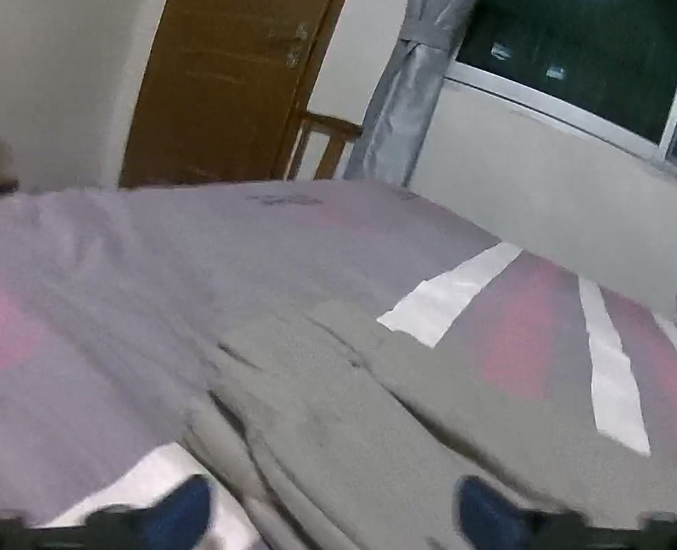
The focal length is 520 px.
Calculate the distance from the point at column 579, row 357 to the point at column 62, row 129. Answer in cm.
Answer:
211.7 cm
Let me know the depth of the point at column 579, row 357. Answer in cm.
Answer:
49.9 cm
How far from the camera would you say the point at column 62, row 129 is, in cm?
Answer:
190.0 cm
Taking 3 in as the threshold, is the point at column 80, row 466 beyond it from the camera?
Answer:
yep
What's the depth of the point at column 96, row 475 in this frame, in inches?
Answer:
6.7 in
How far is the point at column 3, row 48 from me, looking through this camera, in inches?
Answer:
57.9 in
